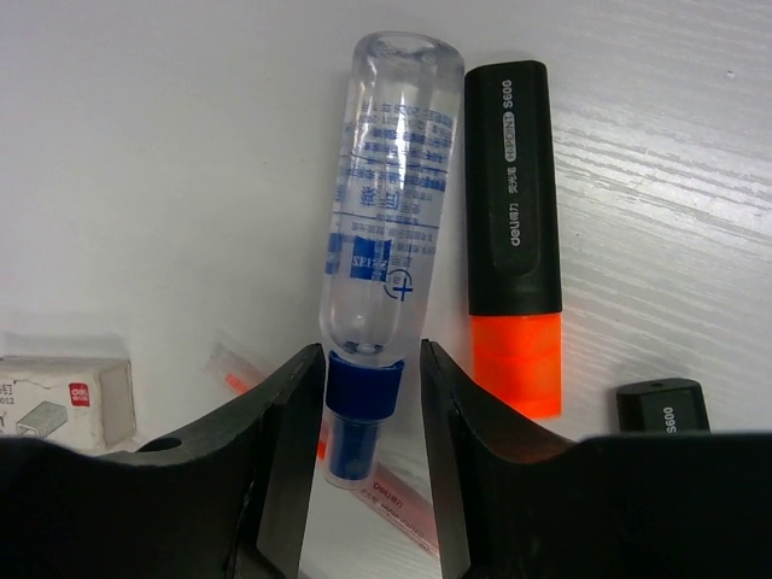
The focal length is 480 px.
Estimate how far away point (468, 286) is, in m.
0.15
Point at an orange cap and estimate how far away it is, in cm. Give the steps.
Position in the image: (515, 346)
Endpoints: (474, 365), (560, 365)
Size in the image = 560 − 474 = 86 px
True size ≈ 2.5 cm
Depth = focal length × true size ÷ size in the image = 480 × 2.5 ÷ 86 = 14.0 cm
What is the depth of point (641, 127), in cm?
14.1
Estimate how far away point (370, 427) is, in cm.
14.2
